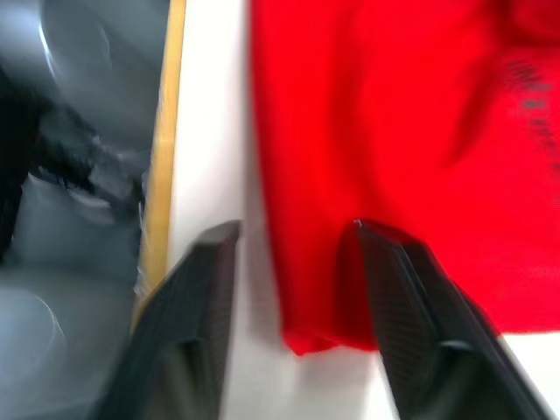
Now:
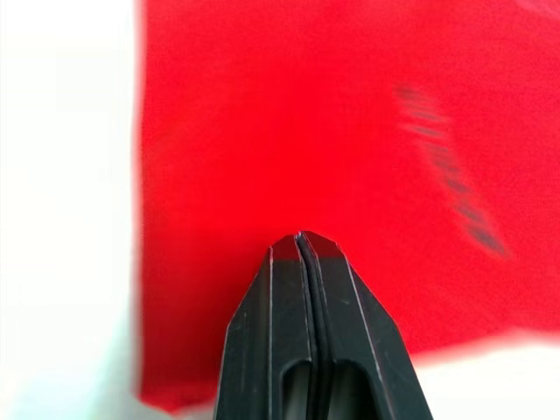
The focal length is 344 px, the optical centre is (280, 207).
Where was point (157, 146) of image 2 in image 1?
[373, 97]
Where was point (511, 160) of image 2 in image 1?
out of view
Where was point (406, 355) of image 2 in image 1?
on the gripper
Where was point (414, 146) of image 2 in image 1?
out of view
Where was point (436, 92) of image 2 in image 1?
out of view
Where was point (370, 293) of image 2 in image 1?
on the gripper
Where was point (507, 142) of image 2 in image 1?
out of view
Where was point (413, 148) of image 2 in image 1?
out of view
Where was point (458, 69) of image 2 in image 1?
out of view
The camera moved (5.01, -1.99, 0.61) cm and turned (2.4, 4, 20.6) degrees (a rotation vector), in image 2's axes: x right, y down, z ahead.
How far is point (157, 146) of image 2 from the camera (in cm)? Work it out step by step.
Same point in image 1: (373, 97)
Lens distortion: small
With the camera's turn undone = (373, 97) rotated by (-2.4, -4, -20.6) degrees = (306, 93)
Parallax in x = 306 − 157 = 149 px
Pixels from centre = 306 − 280 = 26 px
Depth = (focal length × move right − pixels from centre × move ahead) / parallax = (344 × 5.01 − 26 × 0.61) / 149 = (1723.44 − 15.86) / 149 = 1707.58 / 149 = 11.5 cm
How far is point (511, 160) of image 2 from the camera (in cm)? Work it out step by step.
Same point in image 1: out of view, so can't triangulate
Estimated depth ≈ 12.1 cm
